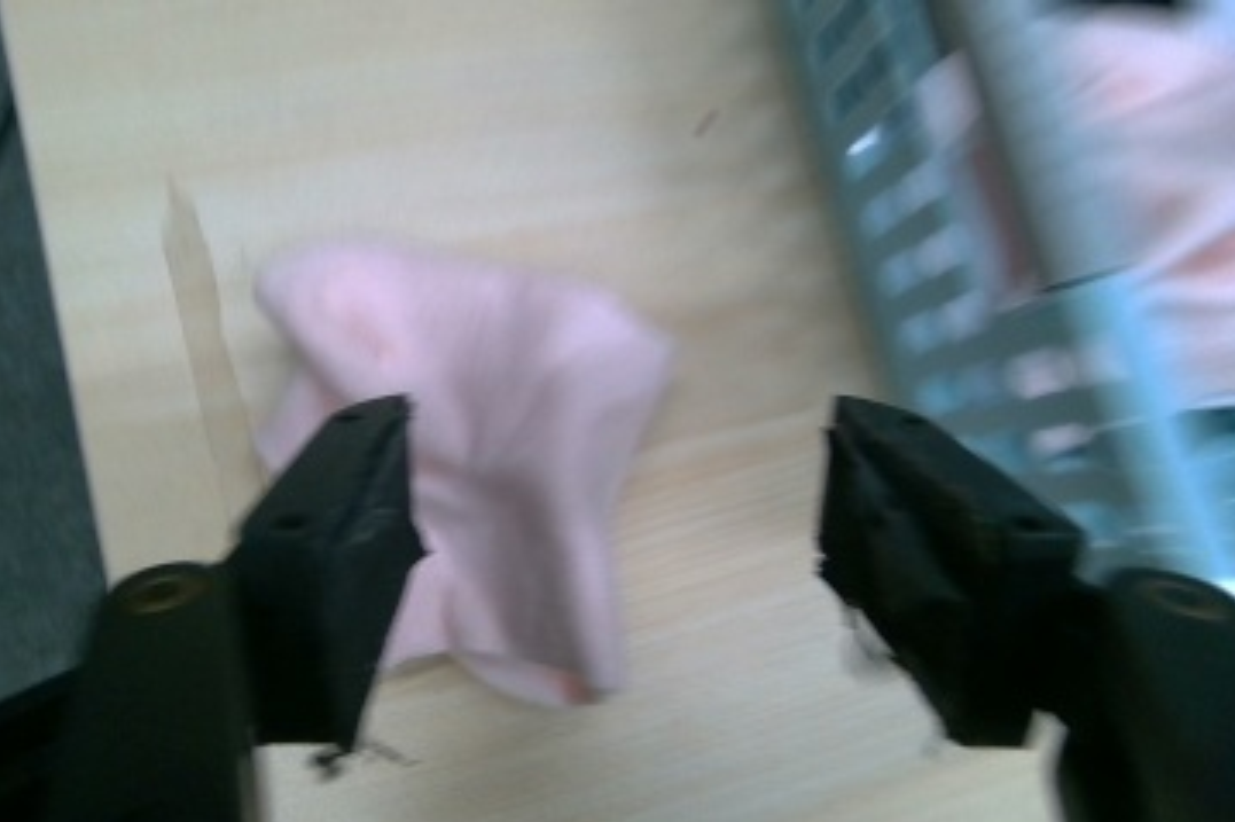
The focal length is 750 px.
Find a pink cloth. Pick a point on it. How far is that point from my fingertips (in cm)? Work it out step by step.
Where the fingertips would meet: at (620, 462), depth ≈ 11.4 cm
Pink cloth: at (517, 428), depth ≈ 16.1 cm
Forward = object depth - fingertip depth = 16.1 - 11.4 = 4.7 cm
Right of the fingertips ≈ -1.8 cm
Down from the fingertips ≈ -0.4 cm
Total distance = sqrt(forward^2 + right^2 + down^2) = sqrt(4.7^2 + (-1.8)^2 + (-0.4)^2) = 5.0 cm
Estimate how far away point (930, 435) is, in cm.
8.9
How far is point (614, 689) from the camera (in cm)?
17.3
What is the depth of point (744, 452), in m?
0.191
